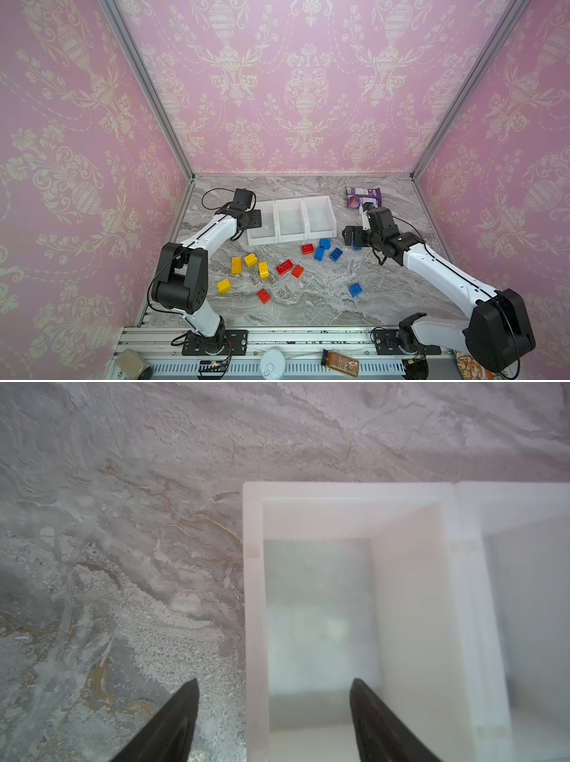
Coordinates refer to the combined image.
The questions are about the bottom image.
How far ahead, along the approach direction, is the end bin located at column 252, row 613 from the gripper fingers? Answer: 2.3 centimeters from the fingertips.
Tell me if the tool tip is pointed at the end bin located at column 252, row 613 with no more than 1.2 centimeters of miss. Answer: No.
